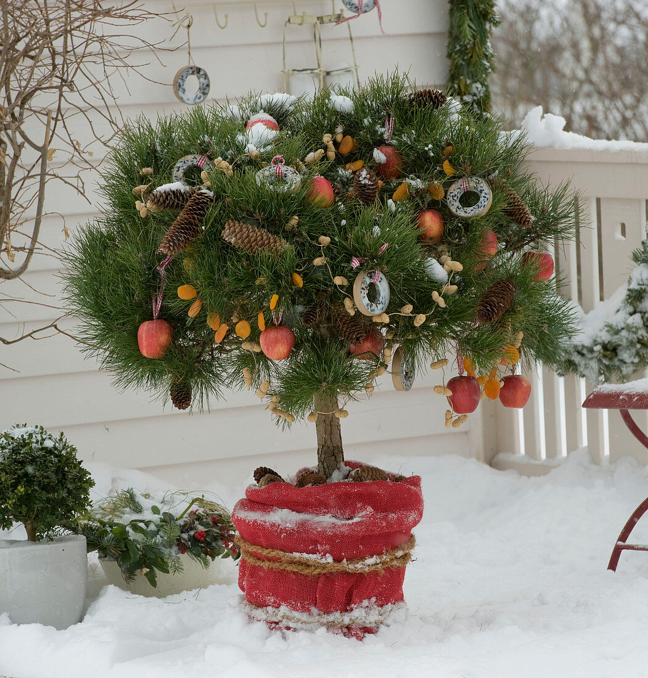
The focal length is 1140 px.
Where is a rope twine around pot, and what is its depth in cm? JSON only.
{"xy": [324, 565], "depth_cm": 231.4}
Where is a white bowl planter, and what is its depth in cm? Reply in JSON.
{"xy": [169, 580], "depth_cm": 295.3}
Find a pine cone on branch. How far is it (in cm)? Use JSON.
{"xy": [187, 224], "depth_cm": 215.1}
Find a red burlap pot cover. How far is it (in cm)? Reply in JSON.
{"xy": [328, 539], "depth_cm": 231.3}
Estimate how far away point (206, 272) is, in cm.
216.8
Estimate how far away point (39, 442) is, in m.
2.665
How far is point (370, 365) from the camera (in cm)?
230.9
